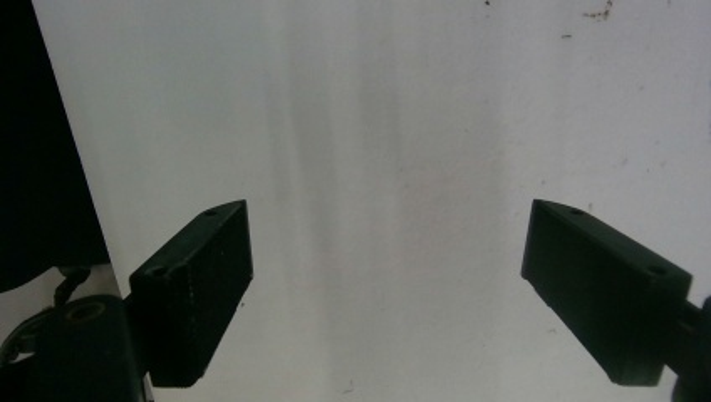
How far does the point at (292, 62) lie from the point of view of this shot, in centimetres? 15.9
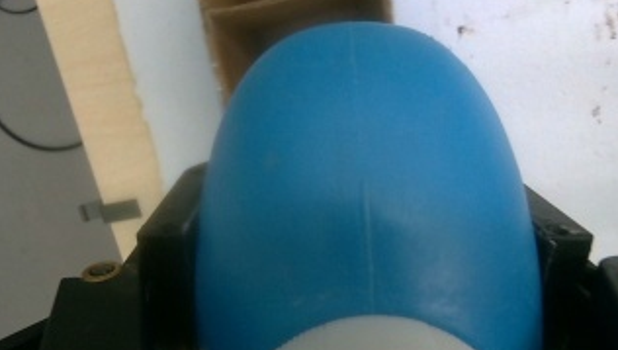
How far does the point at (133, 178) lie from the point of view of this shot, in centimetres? 45.0
